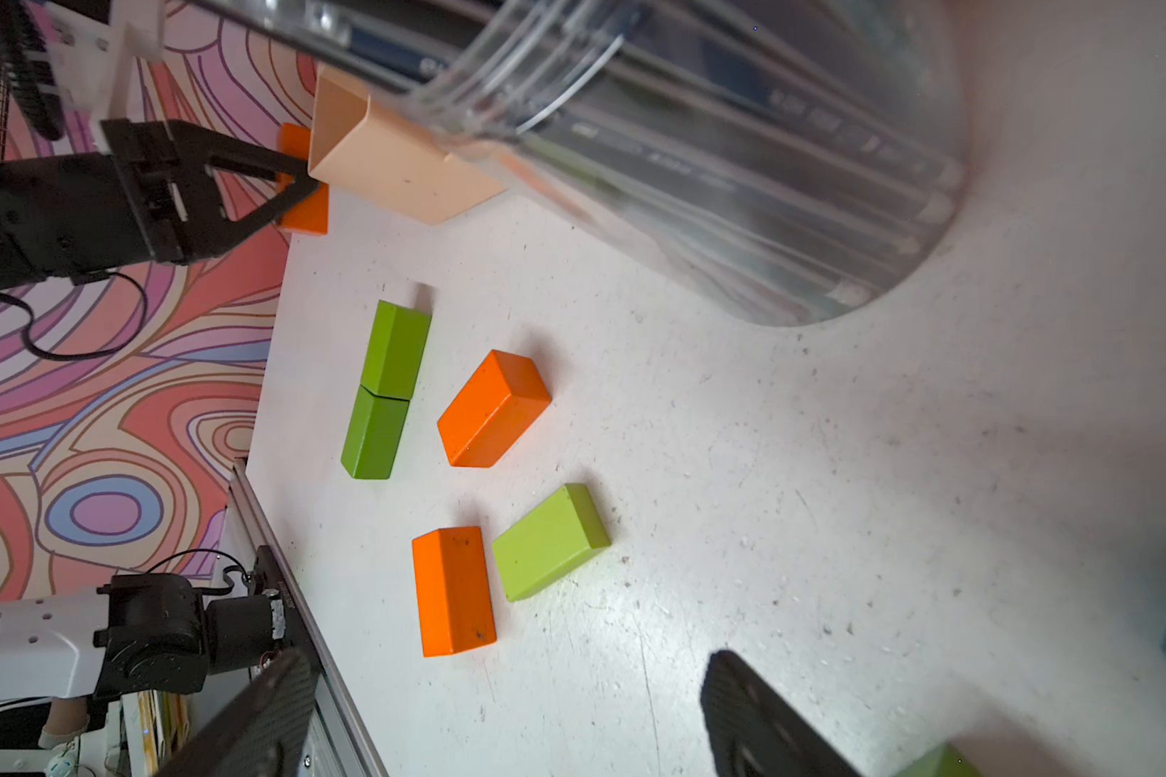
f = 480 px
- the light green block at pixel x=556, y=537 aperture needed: 3 cm
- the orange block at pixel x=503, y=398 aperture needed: 4 cm
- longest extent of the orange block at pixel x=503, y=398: 7 cm
